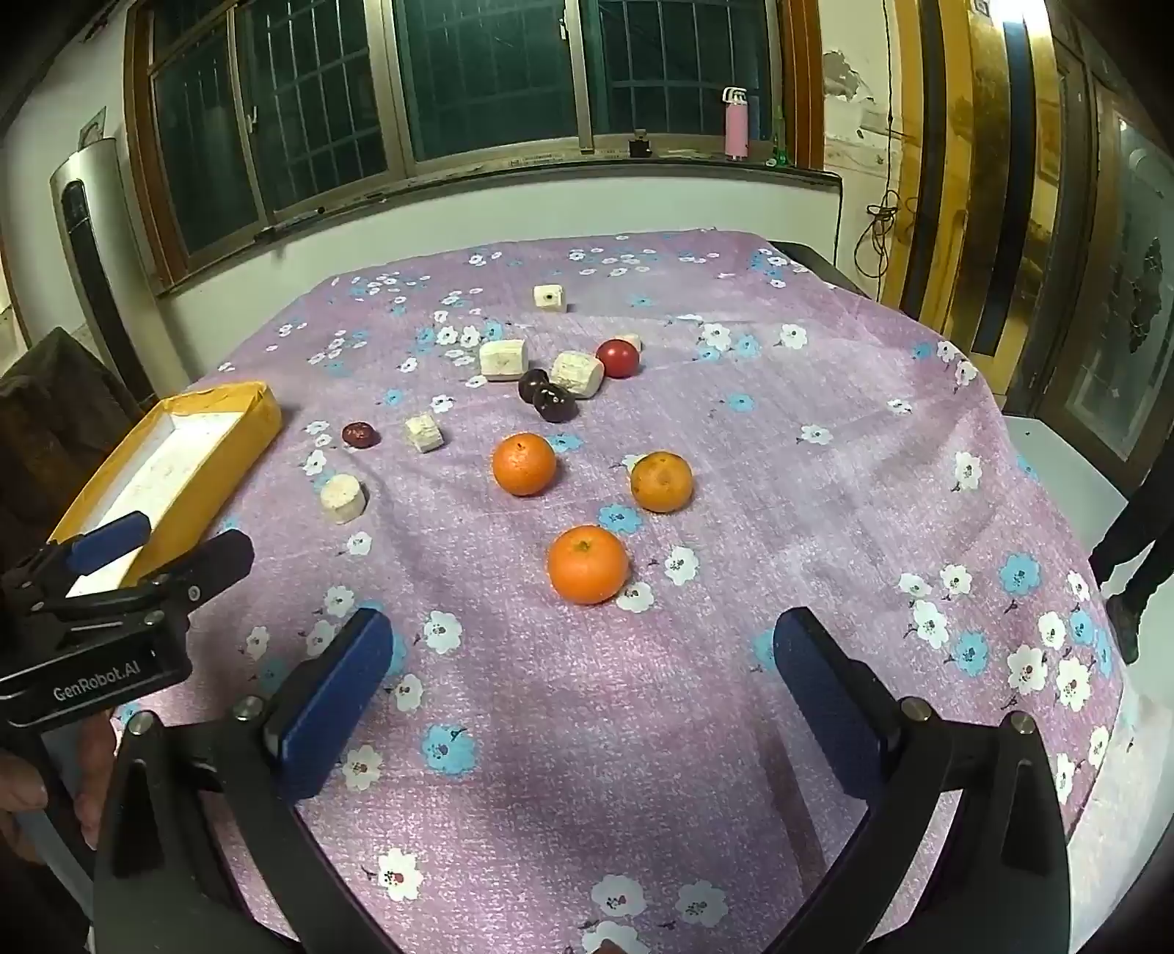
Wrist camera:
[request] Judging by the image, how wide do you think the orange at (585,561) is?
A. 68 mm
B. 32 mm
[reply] B.
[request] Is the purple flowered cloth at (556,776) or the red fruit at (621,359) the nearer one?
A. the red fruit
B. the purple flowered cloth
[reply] B.
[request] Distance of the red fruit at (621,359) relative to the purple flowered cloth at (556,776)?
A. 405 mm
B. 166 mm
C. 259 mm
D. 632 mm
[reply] C.
